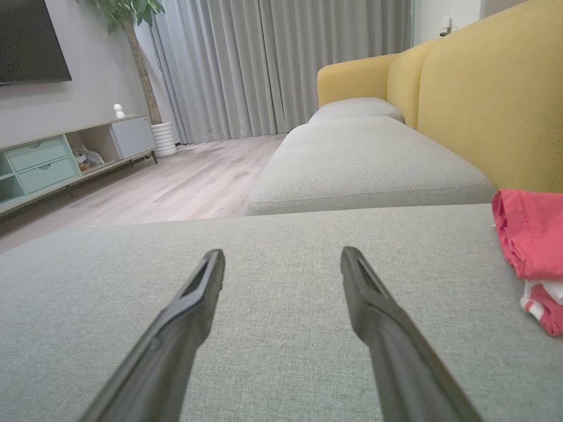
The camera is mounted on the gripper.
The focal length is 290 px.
**Question:** ok so the spot at pixel <394, 22> and the spot at pixel <63, 358>, which one is further away from the camera in this shot
**Answer:** spot at pixel <394, 22>

**Question:** ok so the spot at pixel <398, 402> and the spot at pixel <128, 33>, which one is further away from the camera in this shot
**Answer:** spot at pixel <128, 33>

**Question:** ok so the spot at pixel <170, 90> and the spot at pixel <455, 173>, which one is further away from the camera in this shot
**Answer:** spot at pixel <170, 90>

**Question:** Checking: how far is the spot at pixel <131, 312> from my camera right now? [centimetres] Just the number.
**Answer:** 27.1

**Question:** What is the distance between the spot at pixel <63, 358> and the spot at pixel <398, 402>, measured point to point? [centimetres] Just the number.
**Answer:** 28.9

